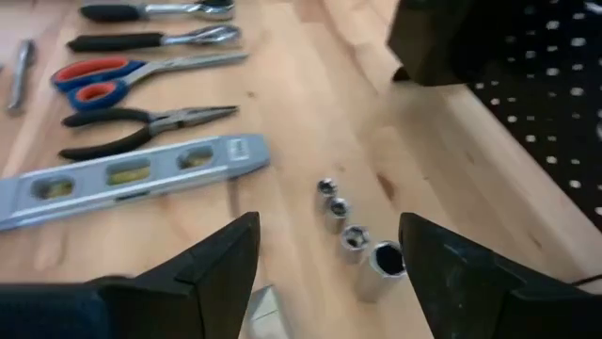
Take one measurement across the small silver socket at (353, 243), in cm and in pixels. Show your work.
Real size ~ 1.8 cm
Opposite edges: (339, 237), (364, 249)
Size in the image = sqrt((364 - 339)**2 + (249 - 237)**2) = 28 px
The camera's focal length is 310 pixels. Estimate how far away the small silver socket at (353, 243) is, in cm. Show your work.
Distance from the camera = focal length * real size / size in the image = 310 * 1.8 / 28 = 19.9 cm
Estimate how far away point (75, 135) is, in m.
0.280
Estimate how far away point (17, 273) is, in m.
0.204
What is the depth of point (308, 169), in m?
0.273
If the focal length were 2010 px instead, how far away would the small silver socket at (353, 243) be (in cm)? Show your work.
Distance from the camera = focal length * real size / size in the image = 2010 * 1.8 / 28 = 129.2 cm
